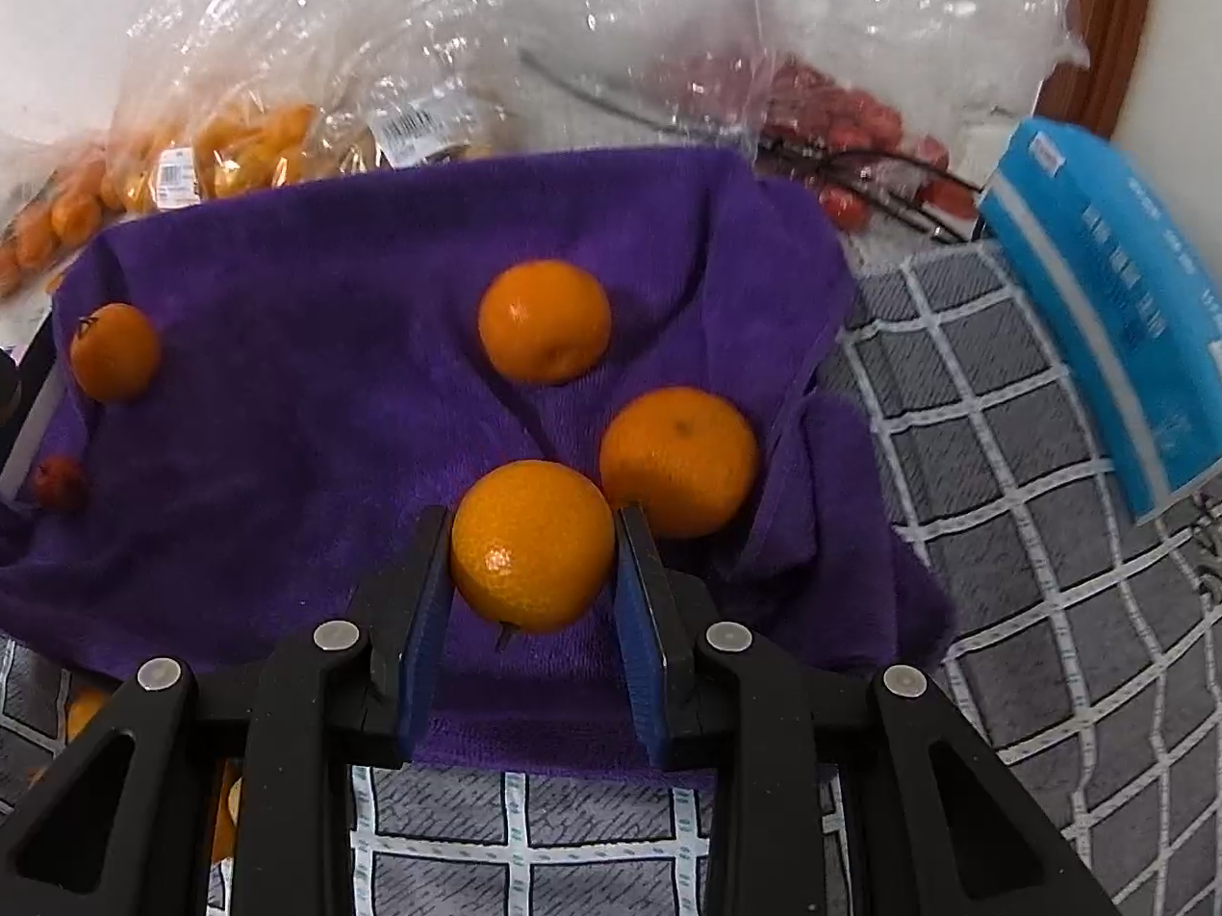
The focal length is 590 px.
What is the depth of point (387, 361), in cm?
20.8
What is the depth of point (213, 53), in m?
0.27
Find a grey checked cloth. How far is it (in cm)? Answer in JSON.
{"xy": [1003, 489], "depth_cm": 14.4}
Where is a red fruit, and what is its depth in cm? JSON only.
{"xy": [60, 483], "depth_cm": 17.6}
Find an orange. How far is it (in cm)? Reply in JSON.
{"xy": [534, 544], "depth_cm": 9.8}
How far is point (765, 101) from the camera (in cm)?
21.9
